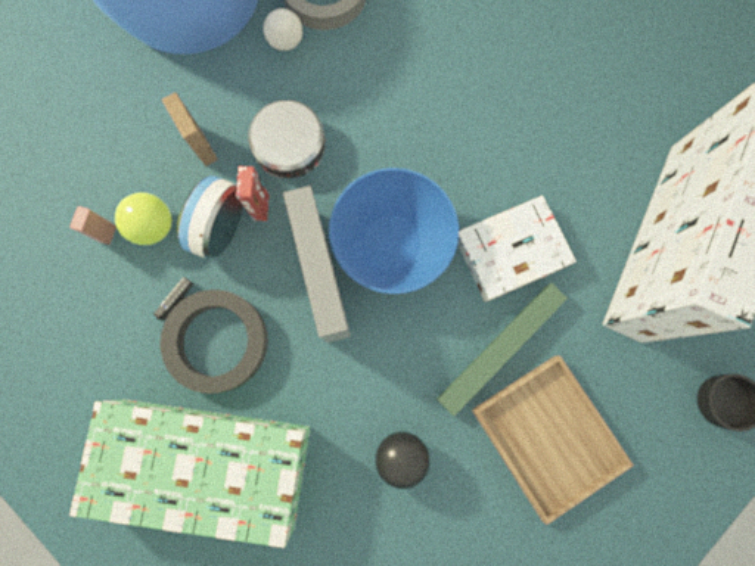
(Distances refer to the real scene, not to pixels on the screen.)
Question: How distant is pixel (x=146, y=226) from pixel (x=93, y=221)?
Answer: About 6 centimeters

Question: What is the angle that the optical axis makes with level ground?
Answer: About 80 deg

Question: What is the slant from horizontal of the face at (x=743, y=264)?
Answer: About 0 deg

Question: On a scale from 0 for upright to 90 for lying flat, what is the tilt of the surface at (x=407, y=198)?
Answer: About 35 deg

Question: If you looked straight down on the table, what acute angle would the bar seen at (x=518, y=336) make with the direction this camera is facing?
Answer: About 42 deg

